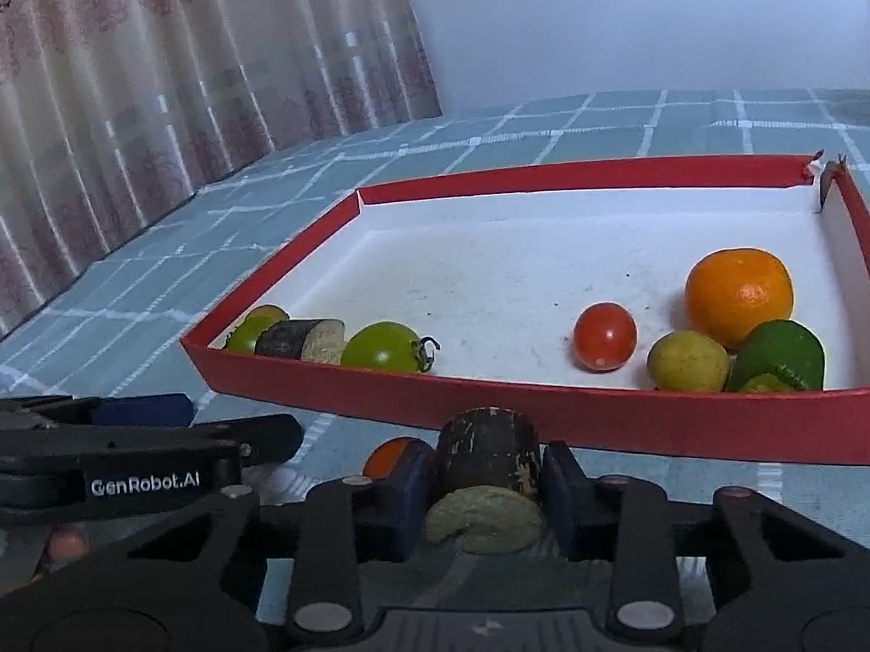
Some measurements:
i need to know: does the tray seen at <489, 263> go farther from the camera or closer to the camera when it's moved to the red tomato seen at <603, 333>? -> closer
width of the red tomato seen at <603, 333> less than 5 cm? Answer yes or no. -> yes
